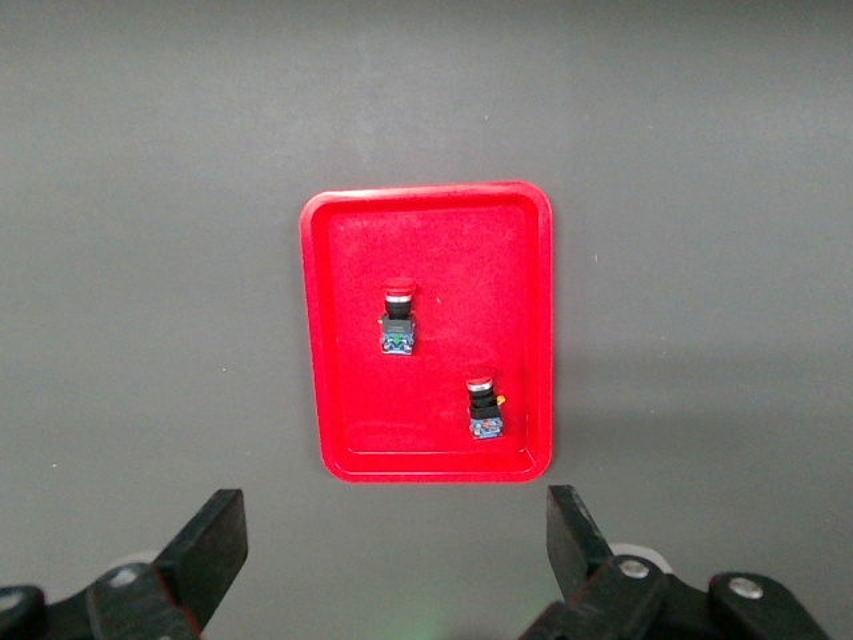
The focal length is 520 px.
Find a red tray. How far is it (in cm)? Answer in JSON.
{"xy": [472, 243], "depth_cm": 56.3}
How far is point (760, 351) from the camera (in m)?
0.56
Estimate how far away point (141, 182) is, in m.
0.58
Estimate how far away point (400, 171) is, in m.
0.56
